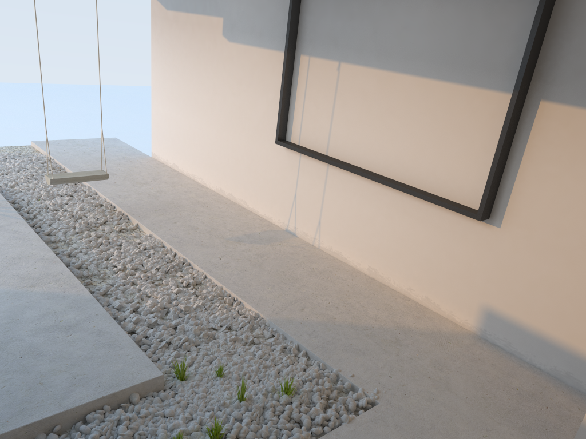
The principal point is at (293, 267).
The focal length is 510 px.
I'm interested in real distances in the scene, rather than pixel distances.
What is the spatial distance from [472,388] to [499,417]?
225mm

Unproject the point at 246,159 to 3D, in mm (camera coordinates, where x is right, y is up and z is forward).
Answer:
(-442, 1026, 4794)

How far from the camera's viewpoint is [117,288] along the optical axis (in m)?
3.35

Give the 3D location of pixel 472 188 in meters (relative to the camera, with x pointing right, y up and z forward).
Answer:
(1.10, 0.48, 3.09)

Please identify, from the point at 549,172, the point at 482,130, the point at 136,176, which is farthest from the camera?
the point at 136,176

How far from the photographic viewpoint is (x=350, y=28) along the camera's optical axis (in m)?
3.54

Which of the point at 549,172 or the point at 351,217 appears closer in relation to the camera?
the point at 549,172

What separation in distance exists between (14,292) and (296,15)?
2.81 meters

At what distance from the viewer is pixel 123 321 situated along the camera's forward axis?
9.57ft

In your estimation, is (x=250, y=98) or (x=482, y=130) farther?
(x=250, y=98)

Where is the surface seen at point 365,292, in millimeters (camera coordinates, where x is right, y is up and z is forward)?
(523, -182, 3651)

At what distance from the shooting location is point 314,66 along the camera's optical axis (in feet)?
12.7

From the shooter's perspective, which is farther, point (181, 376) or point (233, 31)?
point (233, 31)

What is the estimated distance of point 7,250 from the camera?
3451mm

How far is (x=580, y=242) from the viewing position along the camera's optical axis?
106 inches

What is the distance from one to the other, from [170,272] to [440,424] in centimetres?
213

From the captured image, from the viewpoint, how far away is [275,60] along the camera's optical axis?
4212 mm

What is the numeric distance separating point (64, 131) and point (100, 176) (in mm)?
6581

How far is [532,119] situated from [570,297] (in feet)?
3.29

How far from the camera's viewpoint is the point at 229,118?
486cm

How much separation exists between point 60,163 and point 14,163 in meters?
0.46

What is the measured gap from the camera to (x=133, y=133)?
406 inches

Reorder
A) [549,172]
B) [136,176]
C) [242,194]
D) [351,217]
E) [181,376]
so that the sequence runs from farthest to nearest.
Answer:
[136,176], [242,194], [351,217], [549,172], [181,376]
